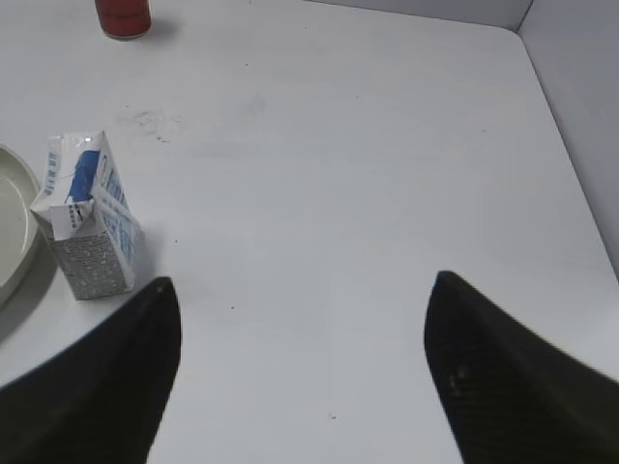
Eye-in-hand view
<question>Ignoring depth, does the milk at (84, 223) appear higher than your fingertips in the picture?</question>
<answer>yes</answer>
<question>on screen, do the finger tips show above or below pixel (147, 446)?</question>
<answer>above</answer>
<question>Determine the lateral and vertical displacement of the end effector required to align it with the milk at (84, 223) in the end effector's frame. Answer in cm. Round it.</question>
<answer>left: 13 cm, down: 5 cm</answer>
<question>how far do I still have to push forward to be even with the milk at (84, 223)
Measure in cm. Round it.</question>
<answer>~17 cm</answer>
